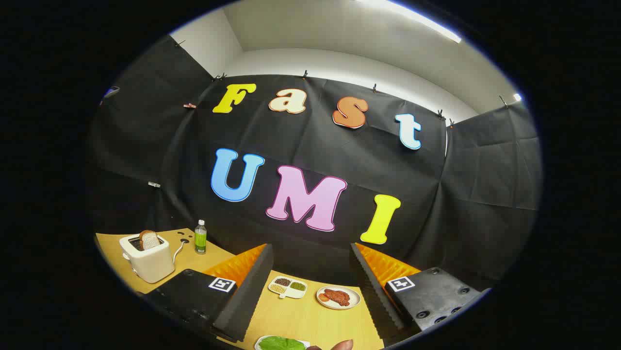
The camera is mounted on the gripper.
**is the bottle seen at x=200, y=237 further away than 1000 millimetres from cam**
no

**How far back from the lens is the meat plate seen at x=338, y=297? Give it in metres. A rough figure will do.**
The meat plate seen at x=338, y=297 sits about 0.48 metres away.

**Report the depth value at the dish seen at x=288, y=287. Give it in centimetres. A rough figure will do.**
I'd estimate 53 centimetres.

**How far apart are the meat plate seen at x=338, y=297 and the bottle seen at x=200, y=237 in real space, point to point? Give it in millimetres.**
About 698 millimetres.

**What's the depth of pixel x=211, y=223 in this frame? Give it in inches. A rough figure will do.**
Somewhere near 30 inches.

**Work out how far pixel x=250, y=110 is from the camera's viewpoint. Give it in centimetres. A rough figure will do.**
Pixel x=250, y=110 sits about 84 centimetres away.

